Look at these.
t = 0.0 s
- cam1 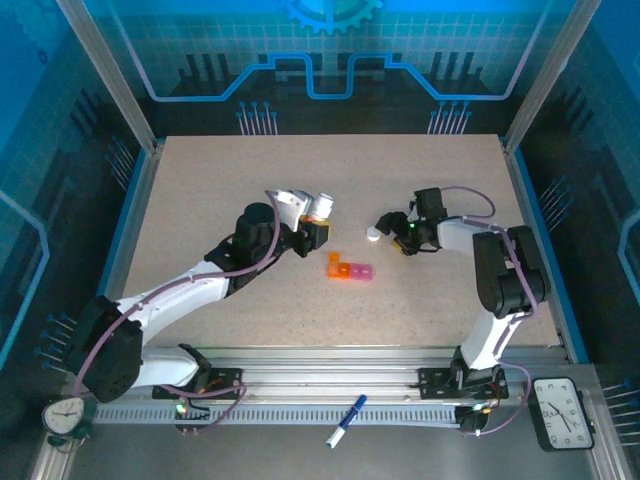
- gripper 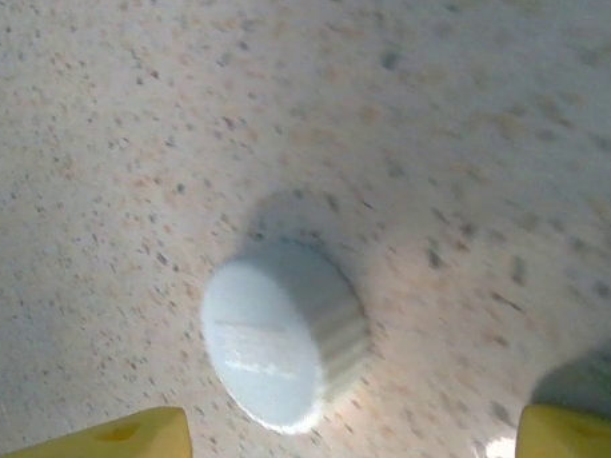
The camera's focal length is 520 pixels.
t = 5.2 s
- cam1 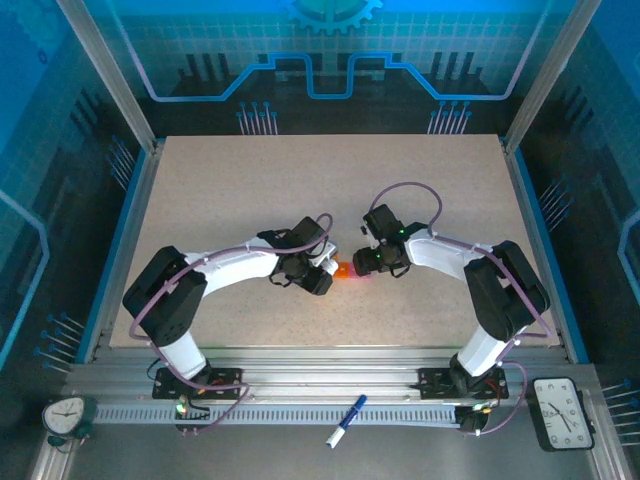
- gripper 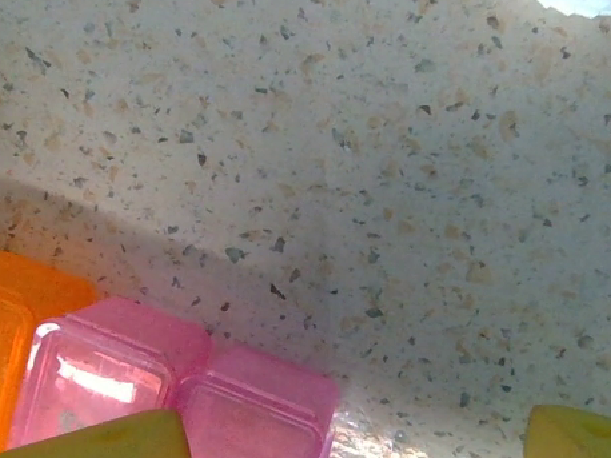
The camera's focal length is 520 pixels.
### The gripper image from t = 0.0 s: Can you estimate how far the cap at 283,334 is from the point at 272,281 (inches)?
~0.4 inches

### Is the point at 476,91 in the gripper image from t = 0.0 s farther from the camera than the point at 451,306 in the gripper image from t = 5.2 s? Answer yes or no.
no

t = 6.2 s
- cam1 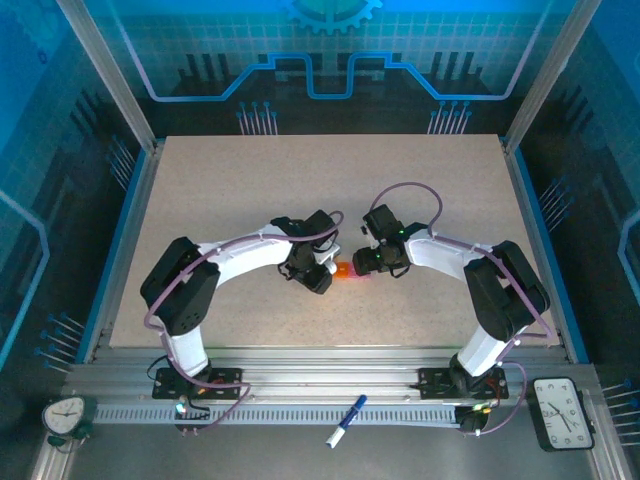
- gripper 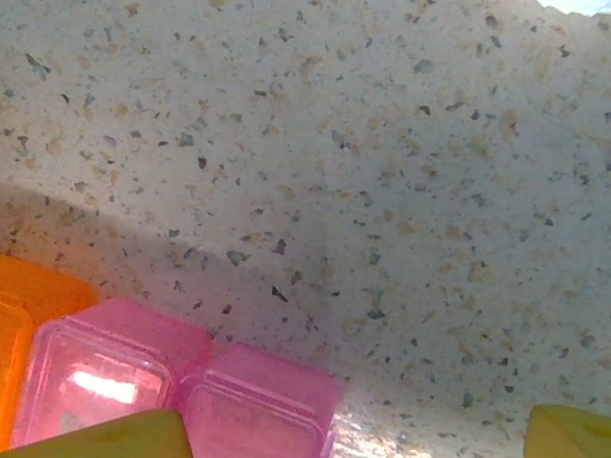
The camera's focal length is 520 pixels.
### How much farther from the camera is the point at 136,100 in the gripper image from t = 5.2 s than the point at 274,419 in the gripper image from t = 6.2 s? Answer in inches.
0.8 inches

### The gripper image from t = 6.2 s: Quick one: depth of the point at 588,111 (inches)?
~3.8 inches

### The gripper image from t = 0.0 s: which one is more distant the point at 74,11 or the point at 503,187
the point at 74,11

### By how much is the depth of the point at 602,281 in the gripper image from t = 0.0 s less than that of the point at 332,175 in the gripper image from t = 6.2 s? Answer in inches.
1.2 inches

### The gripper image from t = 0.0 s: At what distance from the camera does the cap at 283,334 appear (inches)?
~4.3 inches

